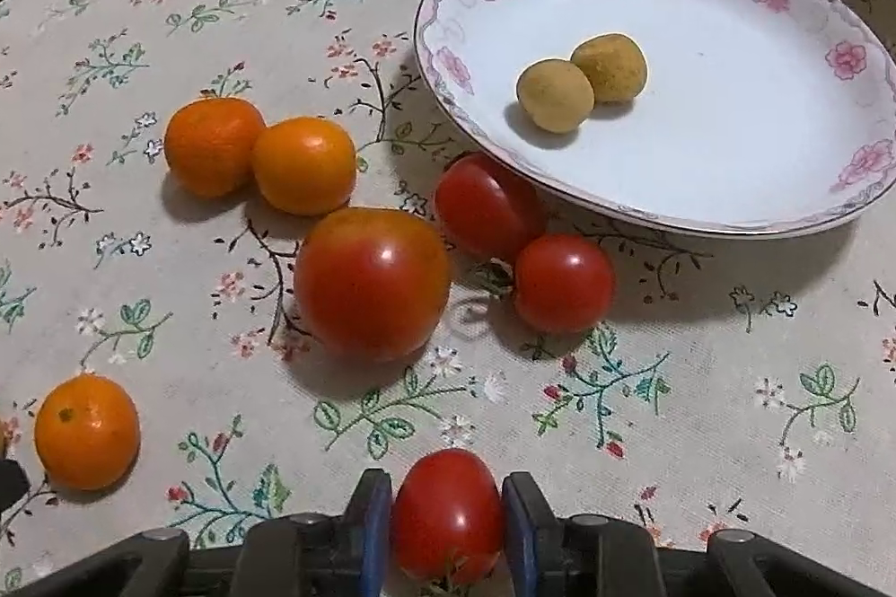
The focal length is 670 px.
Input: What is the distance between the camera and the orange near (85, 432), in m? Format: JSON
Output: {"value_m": 0.161}
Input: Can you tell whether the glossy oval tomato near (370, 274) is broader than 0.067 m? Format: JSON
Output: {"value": false}
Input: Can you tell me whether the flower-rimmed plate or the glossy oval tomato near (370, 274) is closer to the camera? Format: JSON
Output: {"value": "glossy oval tomato"}
